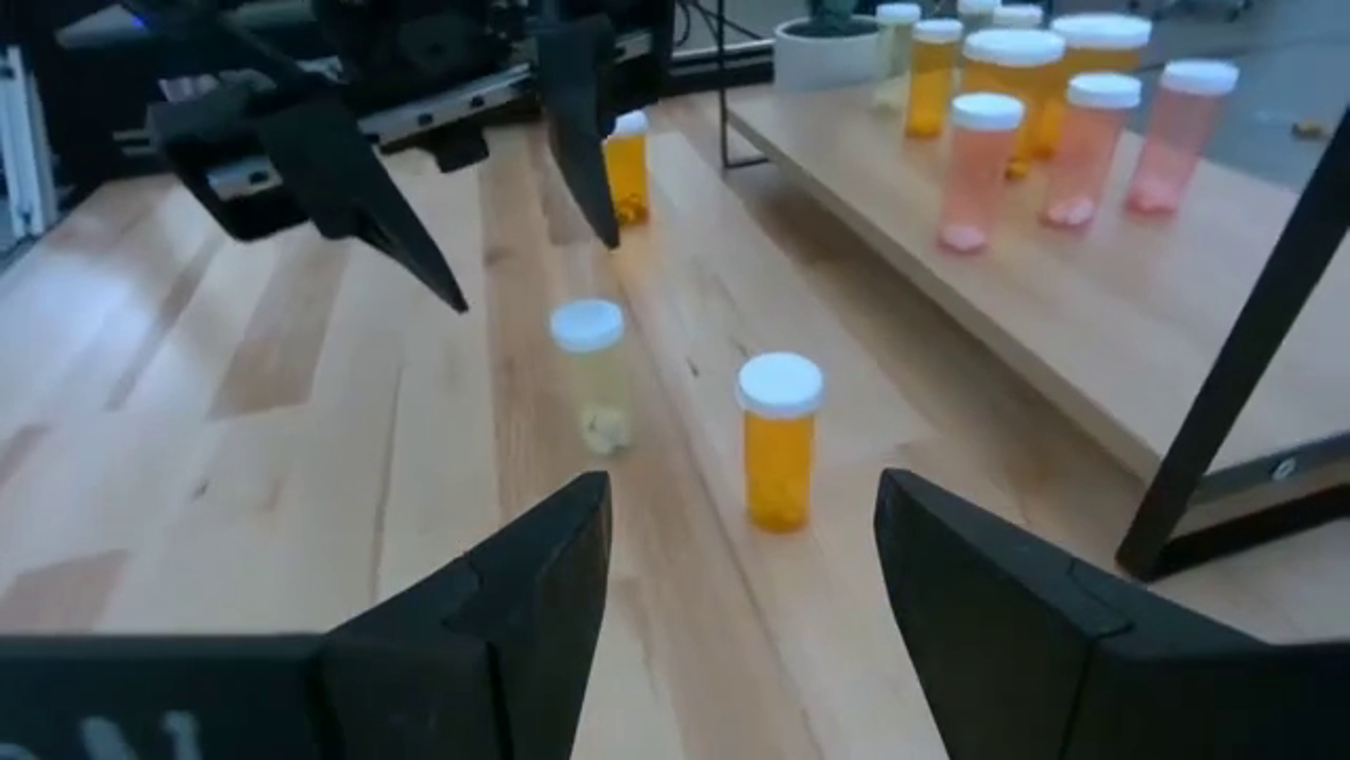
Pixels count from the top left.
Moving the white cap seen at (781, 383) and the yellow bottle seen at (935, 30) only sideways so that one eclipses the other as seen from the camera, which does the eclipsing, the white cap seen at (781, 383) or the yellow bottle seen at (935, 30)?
The white cap.
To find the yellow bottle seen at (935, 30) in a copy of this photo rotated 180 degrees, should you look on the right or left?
Left.
